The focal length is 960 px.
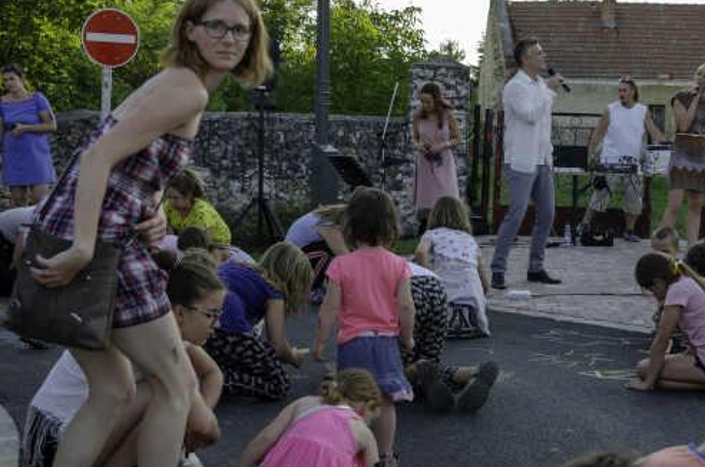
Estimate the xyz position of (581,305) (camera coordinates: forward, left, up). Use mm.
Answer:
(8518, -2049, -651)

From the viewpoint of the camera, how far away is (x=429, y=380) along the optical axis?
5.10m

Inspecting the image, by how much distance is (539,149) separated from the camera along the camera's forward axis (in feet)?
30.5

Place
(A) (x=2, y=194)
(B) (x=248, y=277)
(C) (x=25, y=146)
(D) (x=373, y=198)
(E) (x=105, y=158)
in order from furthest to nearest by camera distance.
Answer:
(A) (x=2, y=194), (C) (x=25, y=146), (B) (x=248, y=277), (D) (x=373, y=198), (E) (x=105, y=158)

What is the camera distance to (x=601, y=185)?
13660mm

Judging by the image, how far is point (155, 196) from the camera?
120 inches

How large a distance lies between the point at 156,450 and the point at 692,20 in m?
39.0

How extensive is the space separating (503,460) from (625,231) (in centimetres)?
1022

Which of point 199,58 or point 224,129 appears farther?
point 224,129

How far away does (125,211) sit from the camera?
2932mm

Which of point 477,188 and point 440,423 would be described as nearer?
point 440,423

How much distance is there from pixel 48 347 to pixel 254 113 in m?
8.37

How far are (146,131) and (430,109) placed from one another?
7973 mm

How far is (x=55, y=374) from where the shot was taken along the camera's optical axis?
3934mm

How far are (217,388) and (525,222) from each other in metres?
10.1

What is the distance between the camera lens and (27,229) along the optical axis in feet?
9.84

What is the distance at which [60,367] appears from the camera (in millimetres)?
3938

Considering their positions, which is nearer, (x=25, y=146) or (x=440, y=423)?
(x=440, y=423)

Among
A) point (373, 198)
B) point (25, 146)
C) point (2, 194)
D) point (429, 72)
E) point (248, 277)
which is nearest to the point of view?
point (373, 198)

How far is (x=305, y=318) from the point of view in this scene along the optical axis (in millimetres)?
8083

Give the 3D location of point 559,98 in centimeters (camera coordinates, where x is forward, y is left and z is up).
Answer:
(3362, -734, 481)

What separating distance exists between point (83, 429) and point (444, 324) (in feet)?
8.97

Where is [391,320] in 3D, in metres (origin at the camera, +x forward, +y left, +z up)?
(4.49, -0.19, -0.40)
